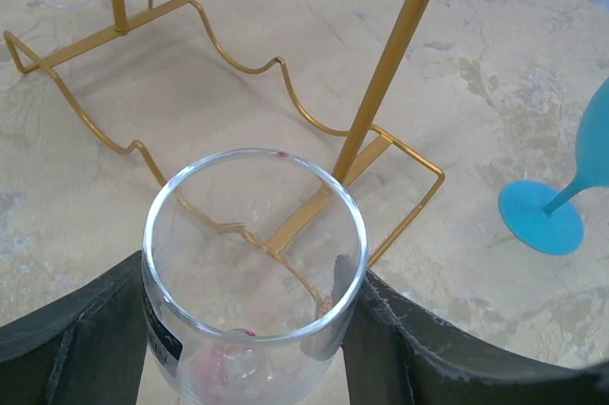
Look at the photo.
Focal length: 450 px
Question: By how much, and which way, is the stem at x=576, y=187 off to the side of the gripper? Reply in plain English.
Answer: Measured left/right from the fingertips, the stem at x=576, y=187 sits 9.6 inches right.

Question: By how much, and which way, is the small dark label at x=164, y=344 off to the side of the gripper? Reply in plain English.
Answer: Measured left/right from the fingertips, the small dark label at x=164, y=344 sits 0.7 inches left.

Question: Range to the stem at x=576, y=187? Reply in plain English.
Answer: Along the camera's viewing axis, the stem at x=576, y=187 is 13.5 inches out.

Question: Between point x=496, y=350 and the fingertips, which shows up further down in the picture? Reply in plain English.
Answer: Point x=496, y=350 is further down in the picture.

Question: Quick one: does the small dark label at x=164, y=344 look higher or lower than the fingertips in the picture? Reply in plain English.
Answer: In the picture, the small dark label at x=164, y=344 appears lower than the fingertips.

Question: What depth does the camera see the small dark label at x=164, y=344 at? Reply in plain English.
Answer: The image puts the small dark label at x=164, y=344 at a depth of 4.4 inches.

